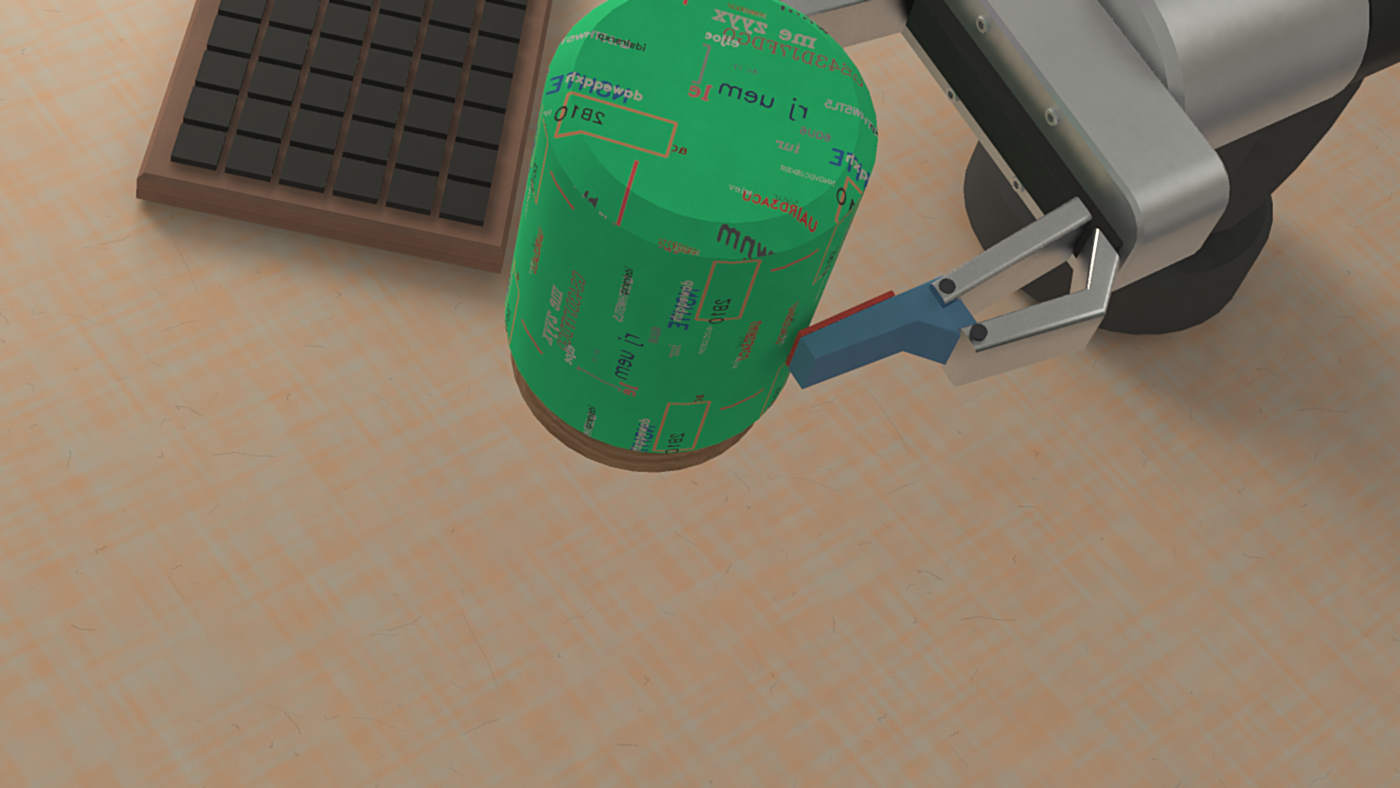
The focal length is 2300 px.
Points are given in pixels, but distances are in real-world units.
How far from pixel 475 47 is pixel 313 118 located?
7.4 cm

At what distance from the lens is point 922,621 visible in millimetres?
769

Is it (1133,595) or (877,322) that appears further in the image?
(1133,595)

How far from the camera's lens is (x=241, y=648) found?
27.90 inches

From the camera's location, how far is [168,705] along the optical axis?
2.270 feet

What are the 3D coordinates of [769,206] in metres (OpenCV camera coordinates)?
(0.016, -0.044, 0.533)

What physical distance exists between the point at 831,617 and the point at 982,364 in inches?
7.40

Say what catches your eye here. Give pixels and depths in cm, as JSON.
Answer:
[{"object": "jar", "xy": [681, 222], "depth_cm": 52.9}]

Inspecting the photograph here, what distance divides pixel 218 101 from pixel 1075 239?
0.345m

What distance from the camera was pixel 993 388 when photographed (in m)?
0.839

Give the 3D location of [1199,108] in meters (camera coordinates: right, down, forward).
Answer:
(0.137, -0.078, 0.630)

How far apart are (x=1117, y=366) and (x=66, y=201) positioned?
1.265ft

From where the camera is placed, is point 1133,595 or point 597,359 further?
point 1133,595

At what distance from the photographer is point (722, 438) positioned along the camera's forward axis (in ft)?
2.030

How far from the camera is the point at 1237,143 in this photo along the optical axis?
0.782 m

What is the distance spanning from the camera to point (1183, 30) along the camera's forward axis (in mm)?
622

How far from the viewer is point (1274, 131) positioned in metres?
0.787

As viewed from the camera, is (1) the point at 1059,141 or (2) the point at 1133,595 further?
(2) the point at 1133,595
